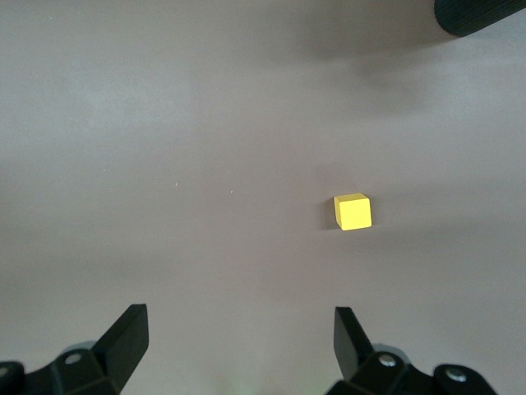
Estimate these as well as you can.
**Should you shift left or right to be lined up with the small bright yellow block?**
Hmm, right.

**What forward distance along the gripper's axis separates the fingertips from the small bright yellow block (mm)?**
Something like 360 millimetres.

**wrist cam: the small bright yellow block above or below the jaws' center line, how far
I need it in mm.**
Moving 3 millimetres up aligns it.

